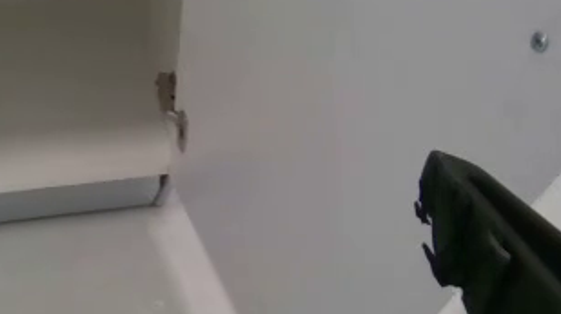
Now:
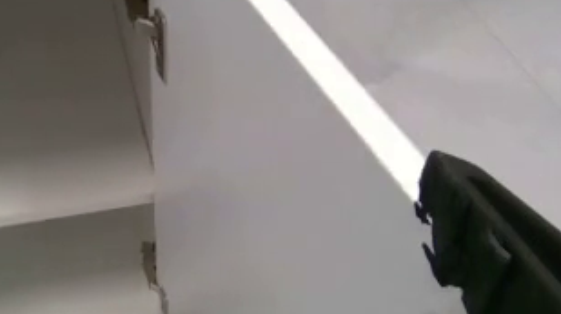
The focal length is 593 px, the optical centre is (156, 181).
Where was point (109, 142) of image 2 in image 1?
out of view
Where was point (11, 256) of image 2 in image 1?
[10, 105]
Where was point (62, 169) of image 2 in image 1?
out of view
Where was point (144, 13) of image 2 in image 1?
out of view
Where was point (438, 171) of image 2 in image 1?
on the gripper
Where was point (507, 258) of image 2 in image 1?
on the gripper
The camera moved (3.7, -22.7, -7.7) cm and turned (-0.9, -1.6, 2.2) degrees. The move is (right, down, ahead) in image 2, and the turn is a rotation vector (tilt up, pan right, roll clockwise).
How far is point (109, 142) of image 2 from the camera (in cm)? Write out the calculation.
In image 1: out of view, so can't triangulate
Depth ≈ 67.8 cm
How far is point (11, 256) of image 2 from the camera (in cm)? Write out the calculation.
In image 1: (10, 105)
Lens distortion: small
Corrected for the turn = (10, 105) rotated by (0.9, 1.6, -2.2) degrees = (24, 101)
Shift in y = 101 - 256 = -155 px
Pixels from centre = 101 - 181 = -80 px
Depth = (focal length * move down - pixels from centre * move ahead) / shift = (593 * (-22.7) - (-80) * (-7.7)) / (-155) = (-13461.1 - 616) / (-155) = -14077.1 / (-155) = 90.8 cm
